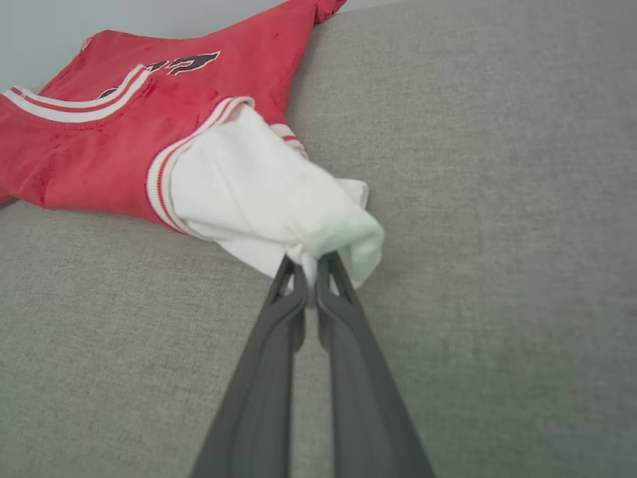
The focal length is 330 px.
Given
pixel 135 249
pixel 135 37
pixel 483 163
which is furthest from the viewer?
pixel 135 37

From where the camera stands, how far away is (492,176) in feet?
0.461

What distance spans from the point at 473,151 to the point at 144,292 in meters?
0.169

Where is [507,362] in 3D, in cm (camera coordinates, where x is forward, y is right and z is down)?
(10.7, 6.2, 4.1)

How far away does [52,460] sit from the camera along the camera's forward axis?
0.423 ft

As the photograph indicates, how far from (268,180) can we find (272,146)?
0.054 feet

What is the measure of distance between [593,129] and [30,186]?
12.40 inches

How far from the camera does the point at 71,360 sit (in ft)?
0.484

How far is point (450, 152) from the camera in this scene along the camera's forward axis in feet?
0.498

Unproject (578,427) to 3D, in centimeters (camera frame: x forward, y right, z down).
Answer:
(9.5, 7.8, 5.7)

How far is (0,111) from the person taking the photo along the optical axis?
23.3 centimetres

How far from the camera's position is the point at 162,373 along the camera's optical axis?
5.25 inches

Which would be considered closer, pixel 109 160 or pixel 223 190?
pixel 223 190

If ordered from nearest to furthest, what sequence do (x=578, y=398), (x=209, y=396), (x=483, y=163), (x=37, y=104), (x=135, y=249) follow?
(x=578, y=398) < (x=209, y=396) < (x=483, y=163) < (x=135, y=249) < (x=37, y=104)

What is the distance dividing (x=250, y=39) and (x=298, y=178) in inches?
7.30

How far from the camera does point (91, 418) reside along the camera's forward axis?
132mm

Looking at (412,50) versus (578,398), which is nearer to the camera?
(578,398)

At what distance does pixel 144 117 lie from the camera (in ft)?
0.622

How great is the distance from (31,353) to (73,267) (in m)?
0.048

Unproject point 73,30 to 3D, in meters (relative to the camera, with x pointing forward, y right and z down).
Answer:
(0.490, -0.397, -0.338)

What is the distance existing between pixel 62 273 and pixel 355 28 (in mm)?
254

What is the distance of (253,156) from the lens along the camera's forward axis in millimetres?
117

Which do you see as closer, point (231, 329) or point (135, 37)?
point (231, 329)
